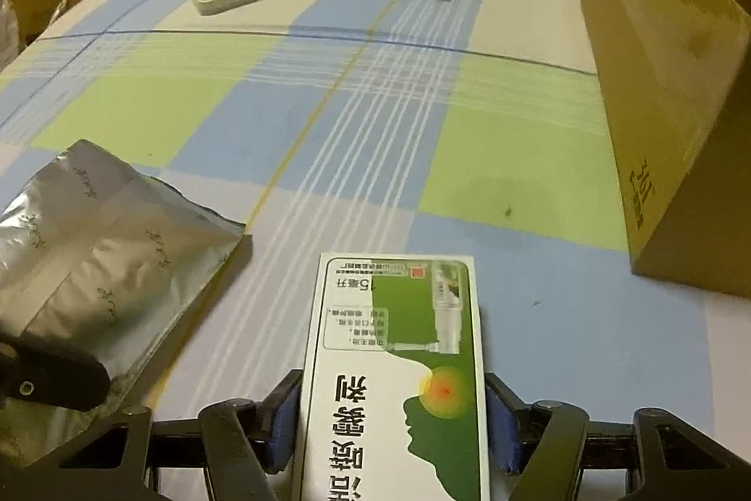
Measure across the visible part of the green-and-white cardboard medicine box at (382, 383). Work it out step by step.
Physical size ≈ 5.0 cm
Opposite edges: (303, 383), (483, 383)
Size in pixels = 483 - 303 = 180 px
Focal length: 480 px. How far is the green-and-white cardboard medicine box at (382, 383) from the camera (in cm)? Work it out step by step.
Depth = focal length * physical size / size in pixels = 480 * 5.0 / 180 = 13.3 cm
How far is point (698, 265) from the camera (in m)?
0.186
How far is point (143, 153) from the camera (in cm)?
25.6
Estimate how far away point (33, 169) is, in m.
0.253
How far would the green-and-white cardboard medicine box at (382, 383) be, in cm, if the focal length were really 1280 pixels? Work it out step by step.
Depth = focal length * physical size / size in pixels = 1280 * 5.0 / 180 = 35.6 cm
